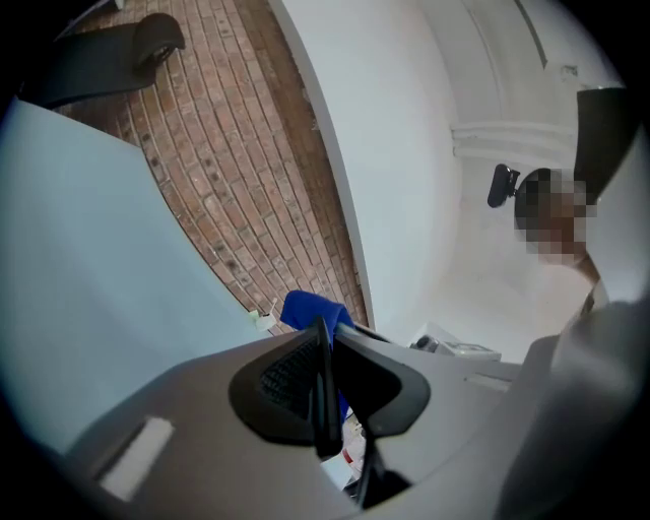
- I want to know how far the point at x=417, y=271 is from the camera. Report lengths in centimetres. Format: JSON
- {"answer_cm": 123.7}
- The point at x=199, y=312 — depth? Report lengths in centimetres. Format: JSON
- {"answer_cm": 34.7}
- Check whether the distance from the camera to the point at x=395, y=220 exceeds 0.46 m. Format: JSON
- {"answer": true}
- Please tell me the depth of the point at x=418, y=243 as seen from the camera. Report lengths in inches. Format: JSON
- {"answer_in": 42.5}
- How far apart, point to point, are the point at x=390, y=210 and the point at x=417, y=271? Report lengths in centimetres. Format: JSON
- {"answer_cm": 75.5}
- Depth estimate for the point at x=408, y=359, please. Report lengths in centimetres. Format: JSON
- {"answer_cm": 6.1}
